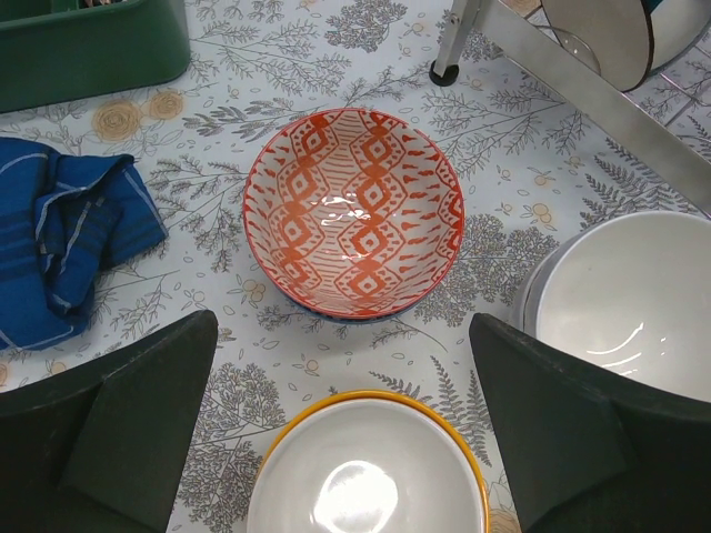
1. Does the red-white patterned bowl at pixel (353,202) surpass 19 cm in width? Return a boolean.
false
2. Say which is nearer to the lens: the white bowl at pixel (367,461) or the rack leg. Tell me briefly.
The nearer one is the white bowl.
